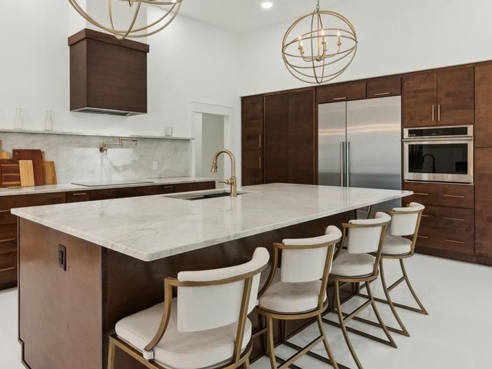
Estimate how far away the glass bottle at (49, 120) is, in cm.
417.2
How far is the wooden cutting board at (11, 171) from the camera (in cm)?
378.9
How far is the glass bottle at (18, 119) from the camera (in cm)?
394.1
